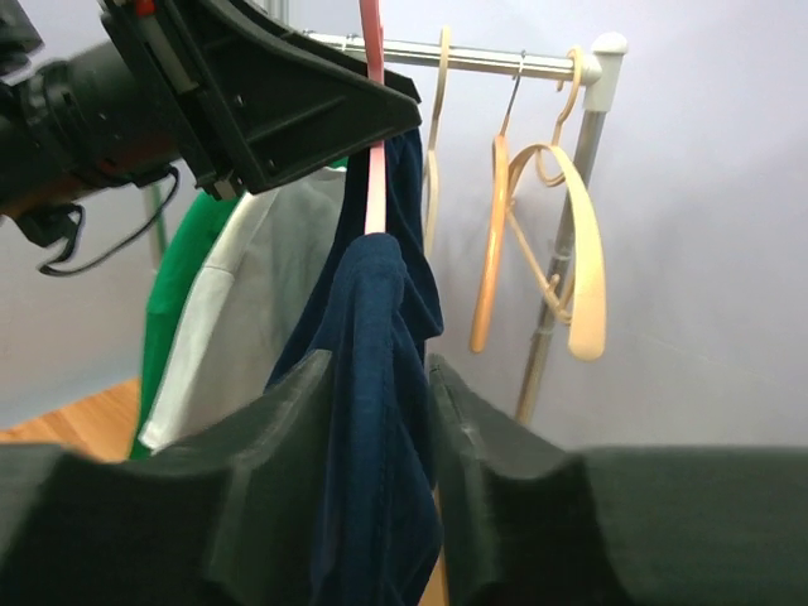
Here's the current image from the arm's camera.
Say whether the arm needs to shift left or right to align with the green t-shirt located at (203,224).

left

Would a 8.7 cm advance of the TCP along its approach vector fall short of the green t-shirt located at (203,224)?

yes

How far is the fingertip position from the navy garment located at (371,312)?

0.7 in

